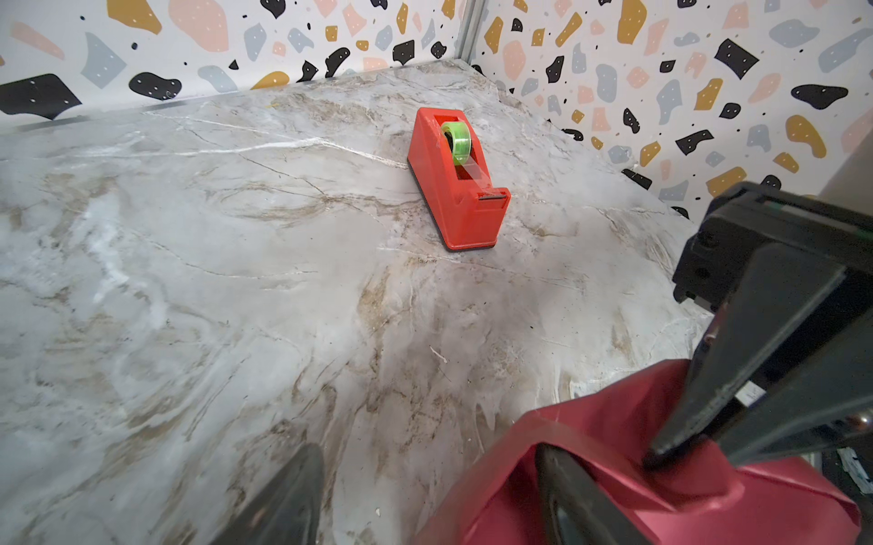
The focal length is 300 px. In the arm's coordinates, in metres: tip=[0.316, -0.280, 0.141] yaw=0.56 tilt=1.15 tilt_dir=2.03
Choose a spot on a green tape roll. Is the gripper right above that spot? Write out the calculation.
Green tape roll: pixel (456, 129)
Going straight down, the gripper lands at: (381, 507)
Error right in the image ~ 0.040 m
Error up in the image ~ 0.298 m
Image right, in the arm's axes = (cos(yaw), sin(yaw)) = (cos(0.56), sin(0.56)) = (0.847, 0.531)
Image up, in the arm's axes = (-sin(yaw), cos(yaw)) = (-0.531, 0.847)
Move = error right * image right + error up * image up = 0.040 * (0.847, 0.531) + 0.298 * (-0.531, 0.847) = (-0.124, 0.274) m
Goal = tip + move = (0.316, -0.280) + (-0.124, 0.274) = (0.192, -0.006) m
Length of the move = sqrt((-0.124)**2 + 0.274**2) = 0.301 m
Lined up (within 0.02 m)? 0.301 >= 0.02, so no
